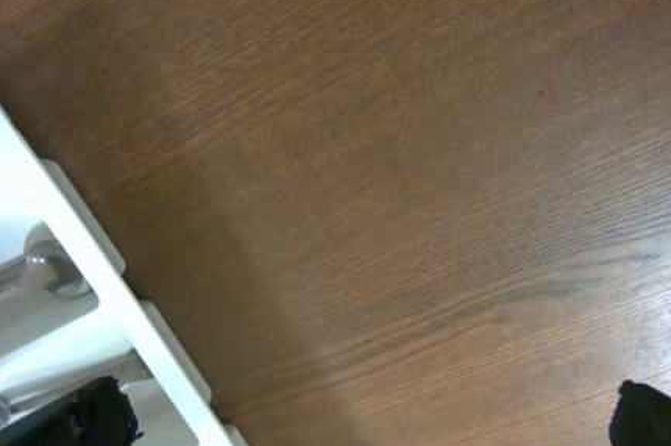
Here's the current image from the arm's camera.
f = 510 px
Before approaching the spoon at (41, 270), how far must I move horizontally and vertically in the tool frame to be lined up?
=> 211 mm to the left, then 92 mm down
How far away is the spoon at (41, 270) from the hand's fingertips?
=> about 308 mm
